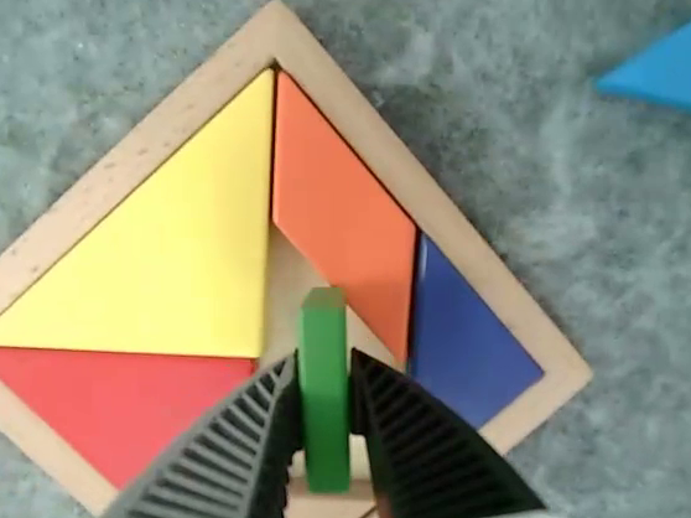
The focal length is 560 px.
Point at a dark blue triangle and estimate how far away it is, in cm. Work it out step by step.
Location: (462, 335)
Edges: (409, 367), (484, 302)
Apparent span = √((484 - 409)² + (367 - 302)²) = 99 px
True span ≈ 2.5 cm
Distance = focal length · true span / apparent span = 560 · 2.5 / 99 = 14.1 cm
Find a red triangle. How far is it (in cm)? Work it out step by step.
Location: (110, 404)
Edges: (108, 479), (114, 353)
Apparent span = √((114 - 108)² + (479 - 353)²) = 126 px
True span ≈ 3.3 cm
Distance = focal length · true span / apparent span = 560 · 3.3 / 126 = 14.7 cm
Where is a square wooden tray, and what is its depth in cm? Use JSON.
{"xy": [380, 161], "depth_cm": 13.3}
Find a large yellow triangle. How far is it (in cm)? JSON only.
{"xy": [185, 260], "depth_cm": 13.4}
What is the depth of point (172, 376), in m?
0.138
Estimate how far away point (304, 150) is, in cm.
13.2
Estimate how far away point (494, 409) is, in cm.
14.5
